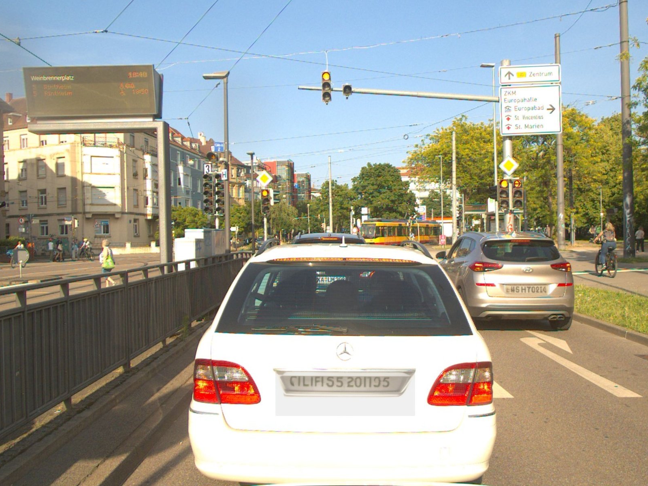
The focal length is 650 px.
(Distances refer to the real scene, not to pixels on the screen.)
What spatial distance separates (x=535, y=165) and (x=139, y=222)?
48808mm

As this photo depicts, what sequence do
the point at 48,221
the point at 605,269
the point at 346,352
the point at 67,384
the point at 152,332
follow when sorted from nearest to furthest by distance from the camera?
the point at 346,352 → the point at 67,384 → the point at 152,332 → the point at 605,269 → the point at 48,221

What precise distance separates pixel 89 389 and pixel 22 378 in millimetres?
1228

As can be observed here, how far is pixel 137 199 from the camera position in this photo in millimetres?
80038

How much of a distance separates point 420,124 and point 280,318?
27.7 meters

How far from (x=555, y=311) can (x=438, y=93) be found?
10.1 meters

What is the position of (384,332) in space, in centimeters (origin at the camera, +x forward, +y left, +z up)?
(336, -31, -44)

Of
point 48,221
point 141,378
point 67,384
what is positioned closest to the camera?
point 67,384

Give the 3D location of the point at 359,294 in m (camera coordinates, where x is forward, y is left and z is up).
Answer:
(3.79, -0.21, -0.28)

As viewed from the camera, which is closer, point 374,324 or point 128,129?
point 374,324

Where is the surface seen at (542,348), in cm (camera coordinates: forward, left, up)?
(924, -312, -143)

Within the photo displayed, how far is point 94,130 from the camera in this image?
8.42m

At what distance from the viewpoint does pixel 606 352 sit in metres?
8.85

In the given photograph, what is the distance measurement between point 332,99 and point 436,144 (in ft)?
187

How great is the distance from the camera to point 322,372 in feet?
10.6

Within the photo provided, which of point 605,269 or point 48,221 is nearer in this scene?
point 605,269

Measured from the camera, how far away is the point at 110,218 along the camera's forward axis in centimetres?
7576

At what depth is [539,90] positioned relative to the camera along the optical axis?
18.7 m

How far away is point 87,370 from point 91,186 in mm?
72966

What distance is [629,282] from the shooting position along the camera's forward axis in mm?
17620

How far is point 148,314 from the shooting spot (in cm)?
712

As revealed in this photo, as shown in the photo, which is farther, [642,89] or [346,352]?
[642,89]

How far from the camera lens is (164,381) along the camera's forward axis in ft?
21.4
